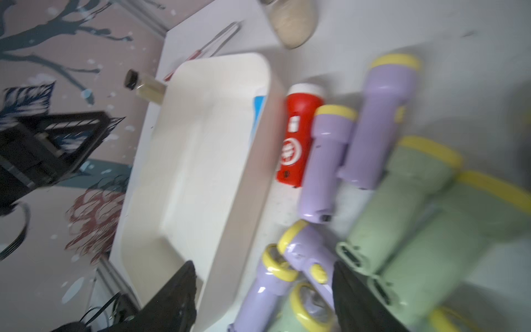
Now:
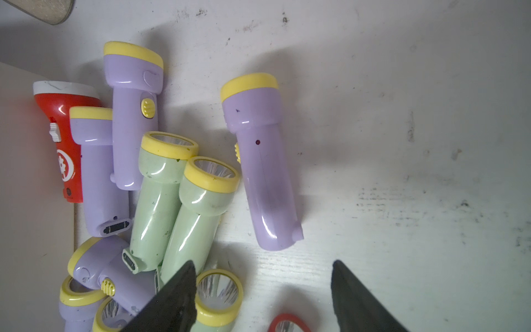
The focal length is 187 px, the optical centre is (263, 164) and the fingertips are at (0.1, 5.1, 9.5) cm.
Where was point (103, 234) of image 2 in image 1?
[319, 221]
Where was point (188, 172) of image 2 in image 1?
[479, 184]
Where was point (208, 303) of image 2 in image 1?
out of view
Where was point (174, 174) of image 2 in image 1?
[440, 183]
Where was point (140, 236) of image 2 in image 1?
[373, 235]
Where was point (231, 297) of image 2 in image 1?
out of view
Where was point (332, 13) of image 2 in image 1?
out of view
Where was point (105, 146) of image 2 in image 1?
[341, 142]
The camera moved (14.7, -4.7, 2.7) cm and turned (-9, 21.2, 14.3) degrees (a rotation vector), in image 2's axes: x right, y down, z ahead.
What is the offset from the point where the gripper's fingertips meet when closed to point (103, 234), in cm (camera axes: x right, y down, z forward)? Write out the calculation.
Match in image 1: (319, 221)
Lens distortion: small
With the camera's turn undone = (319, 221) rotated by (9, -21.2, -14.3) degrees = (256, 182)
Shift in x = 256 - 103 = 153 px
Pixels from centre = 256 - 263 = -7 px
Depth = (focal length * move right - pixels from centre * move ahead) / shift = (187 * 14.7 - (-7) * 2.7) / 153 = (2748.9 - (-18.9)) / 153 = 2767.8 / 153 = 18.1 cm
Right of the camera ~ -15.6 cm
Down from the camera ~ 6.4 cm
Offset = (right, down, depth) - fingertips = (-15.6, 6.4, 18.1) - (0.1, 5.1, 9.5) = (-15.7, 1.3, 8.6) cm
Between the fingers? no
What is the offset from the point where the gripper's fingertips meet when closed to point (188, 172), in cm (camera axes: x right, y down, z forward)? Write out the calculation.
Match in image 1: (479, 184)
Lens distortion: small
With the camera's turn undone = (479, 184) rotated by (9, -21.2, -14.3) degrees = (360, 120)
Shift in x = 360 - 188 = 172 px
Pixels from centre = 360 - 263 = 97 px
Depth = (focal length * move right - pixels from centre * move ahead) / shift = (187 * 14.7 - 97 * 2.7) / 172 = (2748.9 - 261.9) / 172 = 2487 / 172 = 14.5 cm
Right of the camera = (x - centre x) * depth / focal length = (188 - 263) * 14.5 / 187 = -5.8 cm
Down from the camera = (y - centre y) * depth / focal length = (172 - 164) * 14.5 / 187 = 0.6 cm
Offset = (right, down, depth) - fingertips = (-5.8, 0.6, 14.5) - (0.1, 5.1, 9.5) = (-5.9, -4.5, 5.0) cm
Between the fingers? no
